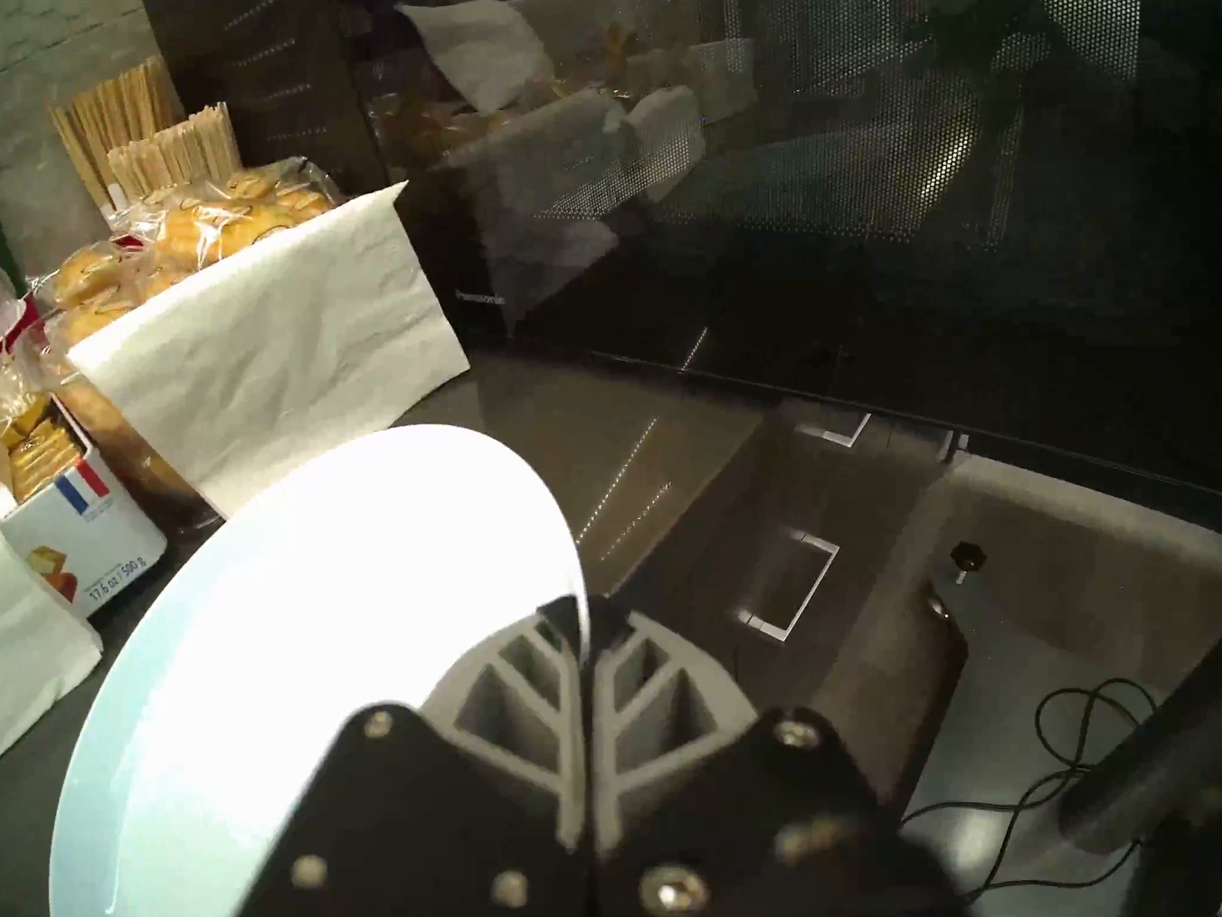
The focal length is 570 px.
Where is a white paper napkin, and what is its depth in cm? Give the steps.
Location: (289, 350)
Edge pixels: (142, 434), (423, 275)
Apparent span = sqrt((423 - 142)^2 + (434 - 275)^2) = 323 px
Actual span: about 16.2 cm
Depth = focal length * actual span / apparent span = 570 * 16.2 / 323 = 28.6 cm
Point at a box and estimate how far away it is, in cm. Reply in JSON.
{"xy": [83, 534], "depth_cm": 22.9}
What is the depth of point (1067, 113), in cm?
15.0
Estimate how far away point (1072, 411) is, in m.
0.203
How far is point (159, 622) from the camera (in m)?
0.177
